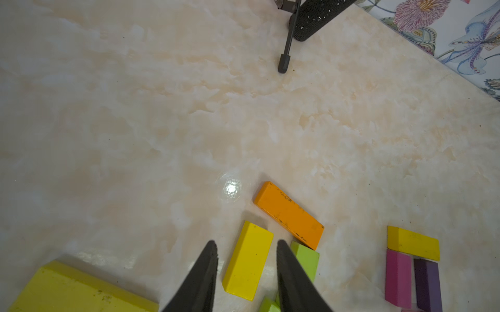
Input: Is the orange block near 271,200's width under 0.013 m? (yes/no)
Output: no
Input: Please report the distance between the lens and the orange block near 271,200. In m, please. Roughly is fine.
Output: 0.19 m
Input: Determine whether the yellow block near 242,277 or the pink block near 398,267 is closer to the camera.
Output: the yellow block
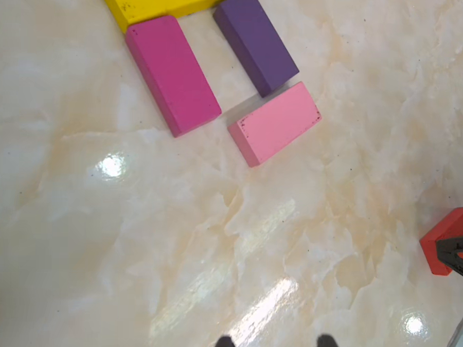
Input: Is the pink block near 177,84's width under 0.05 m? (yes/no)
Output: yes
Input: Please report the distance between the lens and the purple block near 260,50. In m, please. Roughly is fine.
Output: 0.22 m
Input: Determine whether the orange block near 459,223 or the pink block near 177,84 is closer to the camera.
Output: the pink block
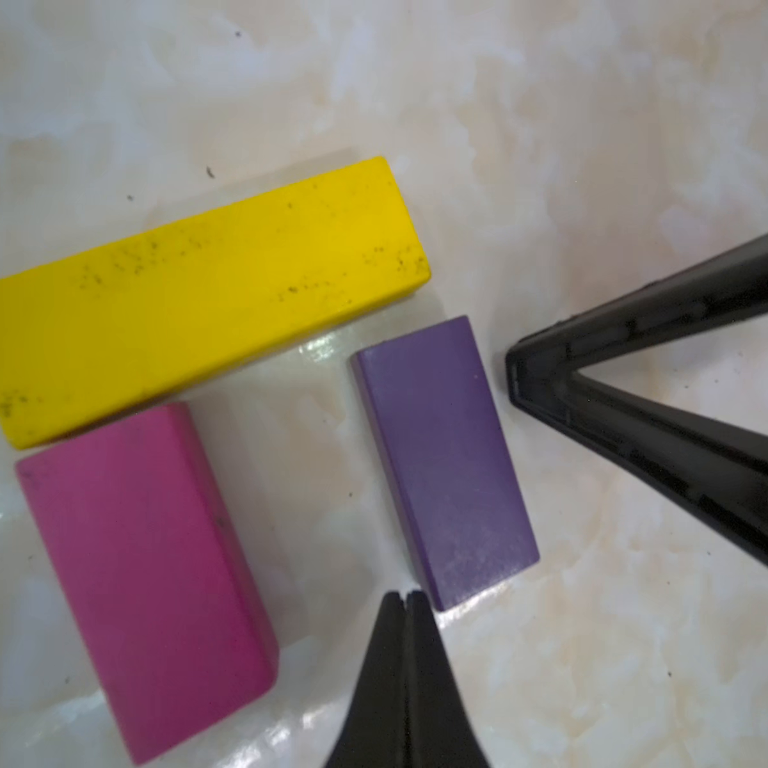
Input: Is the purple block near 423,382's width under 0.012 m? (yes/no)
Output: no
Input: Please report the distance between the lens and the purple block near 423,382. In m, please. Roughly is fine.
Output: 0.10 m
